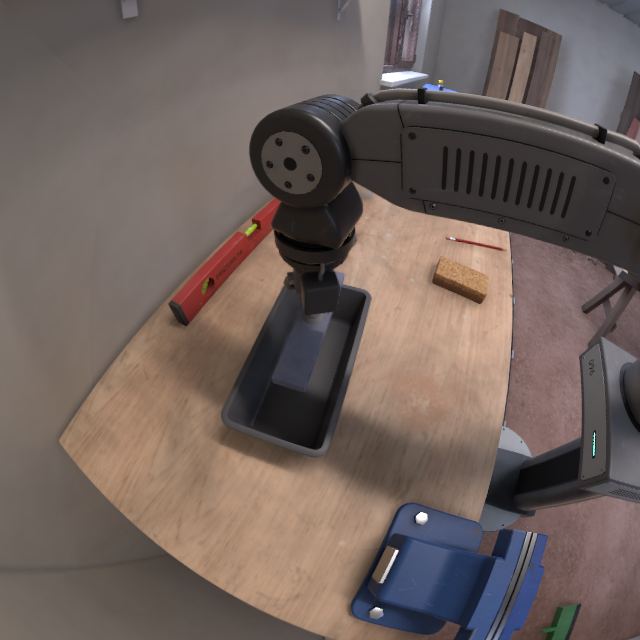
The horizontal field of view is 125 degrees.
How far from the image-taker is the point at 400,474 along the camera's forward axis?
33.9 centimetres

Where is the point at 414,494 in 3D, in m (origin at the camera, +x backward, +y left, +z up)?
(-0.322, -0.123, -0.226)

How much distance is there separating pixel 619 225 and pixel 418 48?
259.3cm

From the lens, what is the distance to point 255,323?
18.64 inches

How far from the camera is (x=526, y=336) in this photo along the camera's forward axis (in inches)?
60.93

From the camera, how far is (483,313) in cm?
50.4

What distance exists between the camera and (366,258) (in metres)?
0.576

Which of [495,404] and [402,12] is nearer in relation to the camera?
[495,404]

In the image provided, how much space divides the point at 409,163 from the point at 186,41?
1.422ft

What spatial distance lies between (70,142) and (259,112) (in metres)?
0.407

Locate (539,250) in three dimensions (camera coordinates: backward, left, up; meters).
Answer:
(-2.116, -2.009, 0.636)

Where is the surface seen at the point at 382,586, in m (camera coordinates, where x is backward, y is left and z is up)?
(-0.207, -0.063, -0.271)

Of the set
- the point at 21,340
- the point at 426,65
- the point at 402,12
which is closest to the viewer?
the point at 21,340

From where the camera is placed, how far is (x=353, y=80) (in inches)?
31.49

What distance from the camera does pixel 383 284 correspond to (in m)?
0.535

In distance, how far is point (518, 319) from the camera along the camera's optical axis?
1.626m

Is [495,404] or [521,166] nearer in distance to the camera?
[521,166]

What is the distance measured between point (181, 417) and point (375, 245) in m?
0.490

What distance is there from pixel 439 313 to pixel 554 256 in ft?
8.549

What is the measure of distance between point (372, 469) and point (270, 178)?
34.7cm

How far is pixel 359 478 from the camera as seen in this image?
33.6 centimetres

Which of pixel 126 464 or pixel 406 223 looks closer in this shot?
pixel 126 464

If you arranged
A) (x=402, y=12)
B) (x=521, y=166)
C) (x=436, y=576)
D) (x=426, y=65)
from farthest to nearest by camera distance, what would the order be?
(x=426, y=65)
(x=402, y=12)
(x=436, y=576)
(x=521, y=166)
